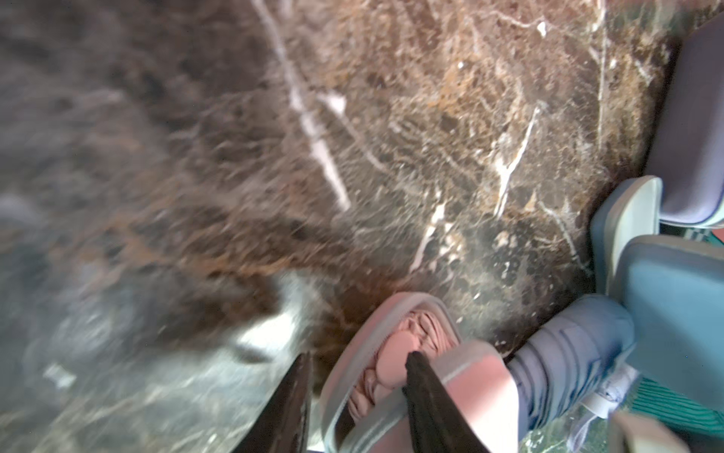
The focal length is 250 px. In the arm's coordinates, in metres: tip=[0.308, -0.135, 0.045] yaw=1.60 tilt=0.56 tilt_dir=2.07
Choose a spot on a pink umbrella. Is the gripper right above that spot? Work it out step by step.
Pink umbrella: pixel (395, 349)
Going straight down, the gripper lands at: (324, 319)
Offset right in the image ≈ 0.024 m
Offset up in the image ≈ -0.009 m
Image right, in the arm's axes = (cos(yaw), sin(yaw)) = (cos(1.60), sin(1.60)) = (-0.029, 1.000)
Image up, in the arm's axes = (-sin(yaw), cos(yaw)) = (-1.000, -0.029)
Move = offset right × image right + offset up × image up = 0.024 × (-0.029, 1.000) + (-0.009) × (-1.000, -0.029) = (0.008, 0.024) m
Target = tip + move = (0.308, -0.135) + (0.008, 0.024) = (0.316, -0.111) m
Distance to move = √(0.008² + 0.024²) = 0.025 m
Lined up (within 0.02 m)? 0.025 ≥ 0.02, so no
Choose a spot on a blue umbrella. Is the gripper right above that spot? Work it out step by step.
Blue umbrella: pixel (568, 353)
Going straight down, the gripper lands at: (324, 319)
Offset right in the image ≈ 0.192 m
Offset up in the image ≈ -0.072 m
Image right, in the arm's axes = (cos(yaw), sin(yaw)) = (cos(1.60), sin(1.60)) = (-0.029, 1.000)
Image up, in the arm's axes = (-sin(yaw), cos(yaw)) = (-1.000, -0.029)
Move = offset right × image right + offset up × image up = 0.192 × (-0.029, 1.000) + (-0.072) × (-1.000, -0.029) = (0.066, 0.194) m
Target = tip + move = (0.308, -0.135) + (0.066, 0.194) = (0.374, 0.059) m
Distance to move = √(0.066² + 0.194²) = 0.205 m
Lined up (within 0.02 m)? 0.205 ≥ 0.02, so no
